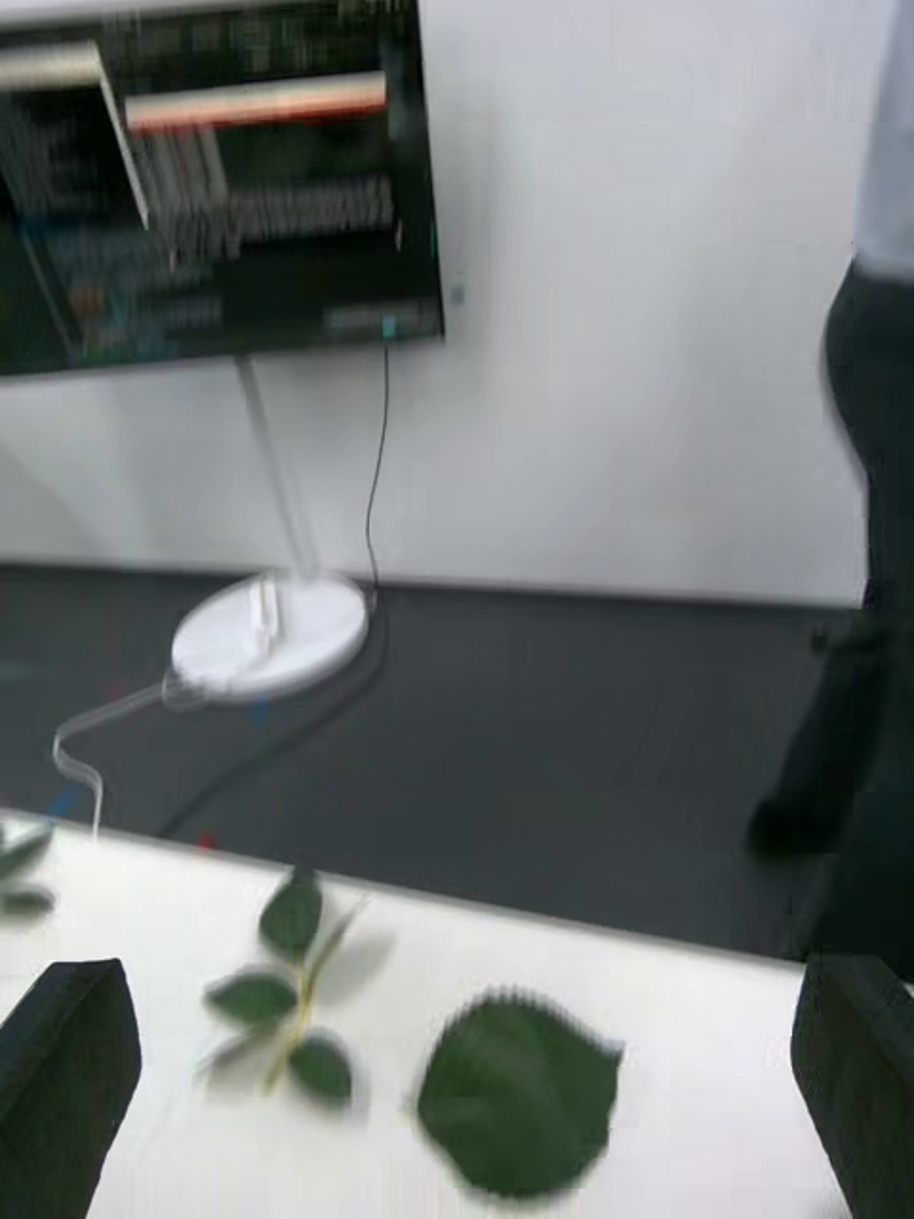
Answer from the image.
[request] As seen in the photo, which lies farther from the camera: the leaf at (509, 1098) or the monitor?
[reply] The monitor
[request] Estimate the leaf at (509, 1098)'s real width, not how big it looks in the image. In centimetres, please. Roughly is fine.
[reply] About 9 centimetres
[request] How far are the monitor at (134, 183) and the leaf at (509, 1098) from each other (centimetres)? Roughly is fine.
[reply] About 164 centimetres
